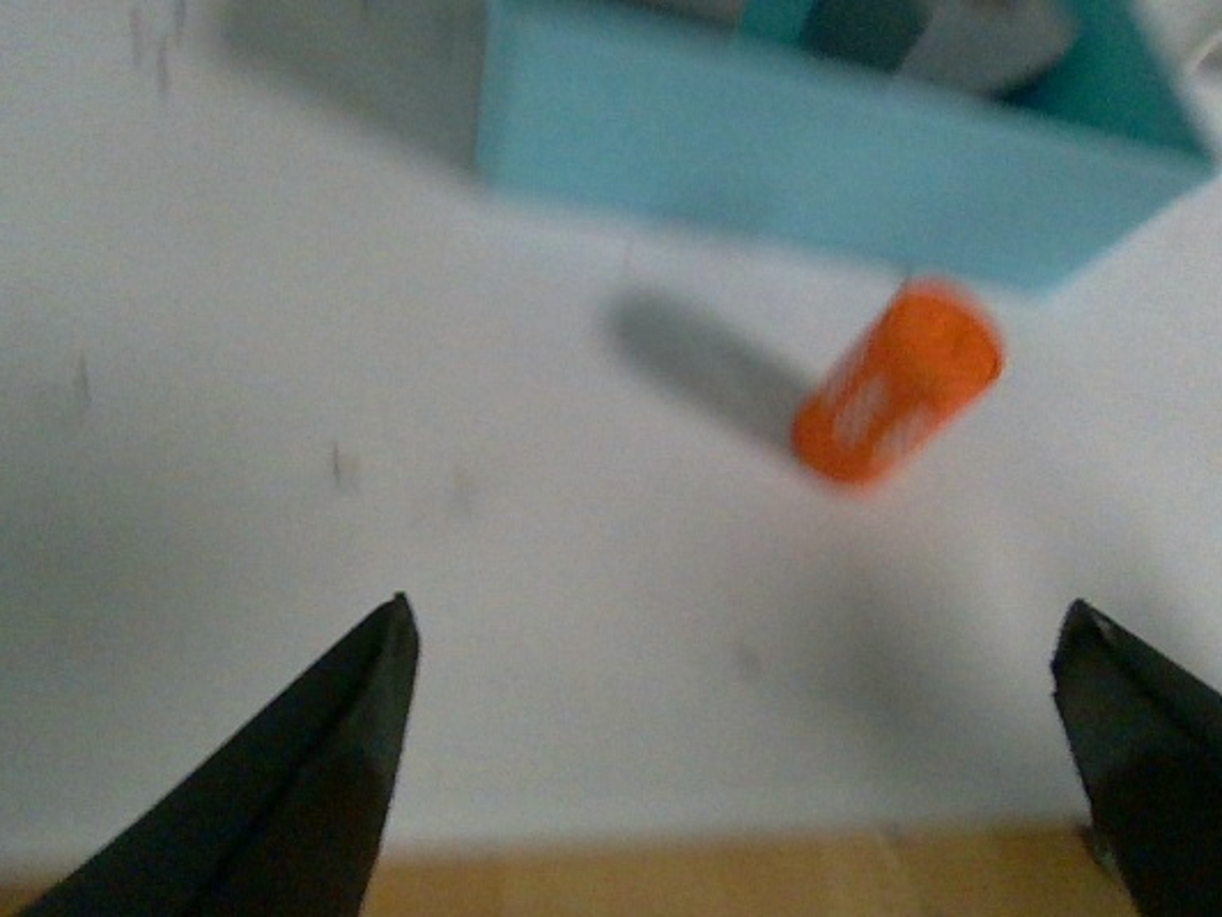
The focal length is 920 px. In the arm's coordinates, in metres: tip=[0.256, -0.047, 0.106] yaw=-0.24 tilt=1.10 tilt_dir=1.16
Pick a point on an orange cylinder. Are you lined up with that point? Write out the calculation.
Orange cylinder: pixel (926, 357)
Where the gripper would land if lowered straight down: (426, 832)
Error right in the picture ≈ 0.134 m
Error up in the picture ≈ 0.143 m
Picture right, in the arm's axes = (cos(yaw), sin(yaw)) = (cos(-0.24), sin(-0.24)) = (0.971, -0.238)
Picture up, in the arm's axes = (-sin(yaw), cos(yaw)) = (0.238, 0.971)
Move = error right * picture right + error up * picture up = 0.134 * (0.971, -0.238) + 0.143 * (0.238, 0.971) = (0.164, 0.107) m
Goal = tip + move = (0.256, -0.047) + (0.164, 0.107) = (0.420, 0.060) m
Distance to move = sqrt(0.164^2 + 0.107^2) = 0.196 m
Lined up (within 0.02 m)? 0.196 >= 0.02, so no
